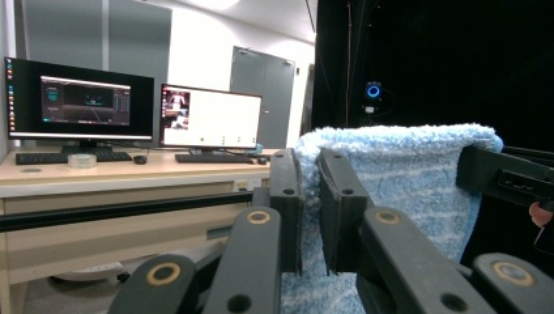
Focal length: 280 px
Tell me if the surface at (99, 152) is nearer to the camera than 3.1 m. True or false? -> true
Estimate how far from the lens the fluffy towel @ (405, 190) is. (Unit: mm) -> 146 mm.
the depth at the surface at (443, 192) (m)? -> Its depth is about 0.158 m.
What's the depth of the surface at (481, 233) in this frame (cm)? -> Estimated at 108.3 cm.
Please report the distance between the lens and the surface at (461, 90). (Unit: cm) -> The camera is 112.5 cm from the surface at (461, 90).
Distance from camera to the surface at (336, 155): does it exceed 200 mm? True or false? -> false
